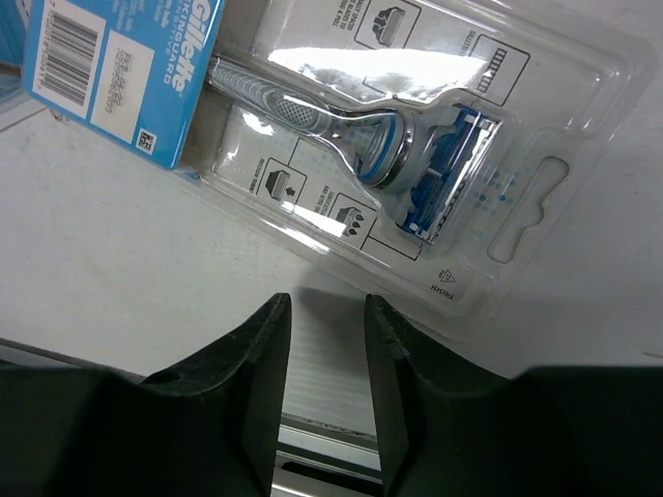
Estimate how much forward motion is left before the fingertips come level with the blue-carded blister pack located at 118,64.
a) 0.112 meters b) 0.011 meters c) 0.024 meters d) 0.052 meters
d) 0.052 meters
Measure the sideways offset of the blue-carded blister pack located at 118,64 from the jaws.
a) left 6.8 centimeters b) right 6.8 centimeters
a) left 6.8 centimeters
